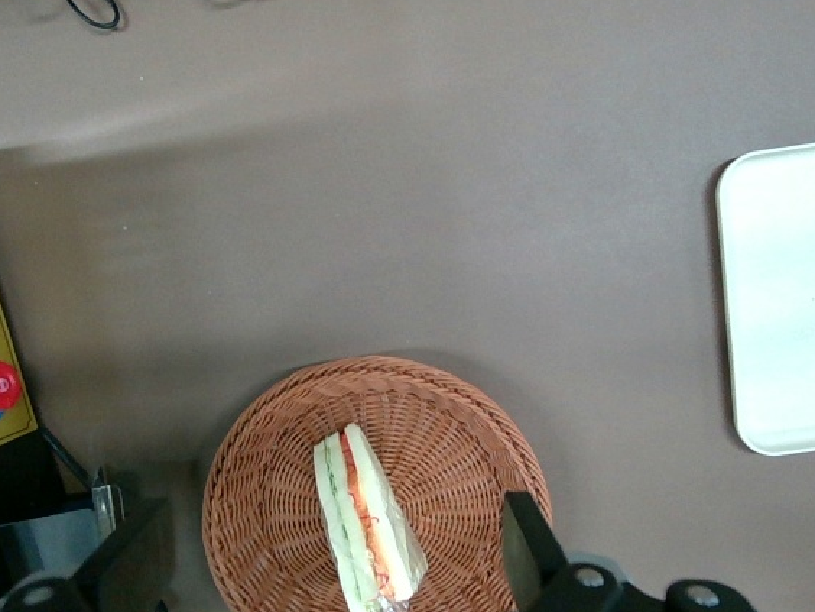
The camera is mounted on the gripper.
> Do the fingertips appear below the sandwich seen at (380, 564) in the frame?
no
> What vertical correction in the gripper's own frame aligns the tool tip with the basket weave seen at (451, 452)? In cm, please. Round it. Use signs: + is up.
-12
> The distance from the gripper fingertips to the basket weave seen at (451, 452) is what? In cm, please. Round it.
34
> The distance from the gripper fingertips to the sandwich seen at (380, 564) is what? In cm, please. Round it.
27
